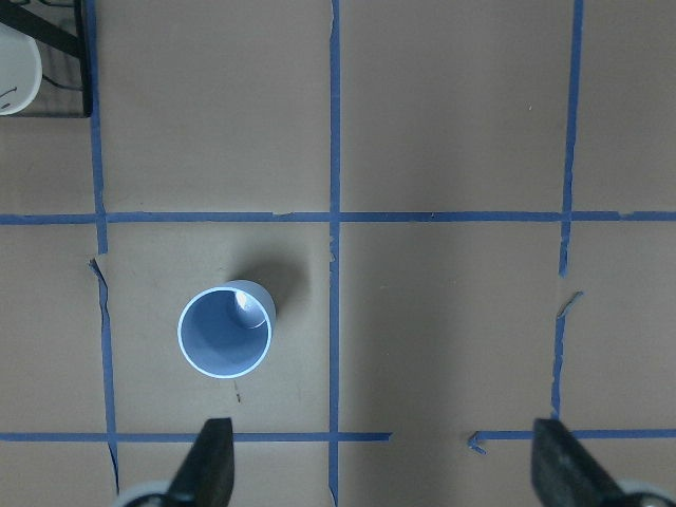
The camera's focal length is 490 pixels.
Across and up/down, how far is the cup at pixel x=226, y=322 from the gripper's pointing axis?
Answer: left by 133 millimeters; down by 51 millimeters
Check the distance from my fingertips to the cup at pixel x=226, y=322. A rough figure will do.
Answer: approximately 377 millimeters
